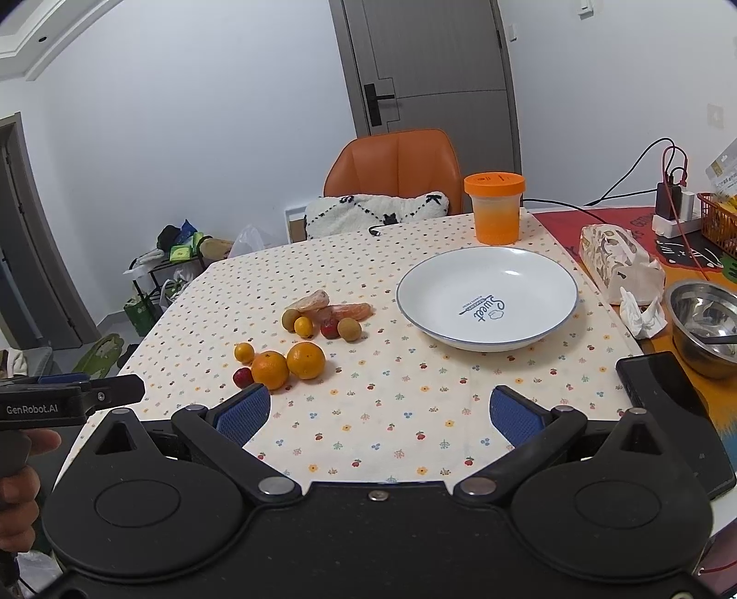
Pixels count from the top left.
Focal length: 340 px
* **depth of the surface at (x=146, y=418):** 33.1cm
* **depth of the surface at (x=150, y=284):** 202.4cm
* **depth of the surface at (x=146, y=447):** 6.0cm
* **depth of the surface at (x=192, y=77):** 144.1cm
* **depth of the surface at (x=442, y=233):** 62.6cm
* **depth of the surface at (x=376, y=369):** 34.9cm
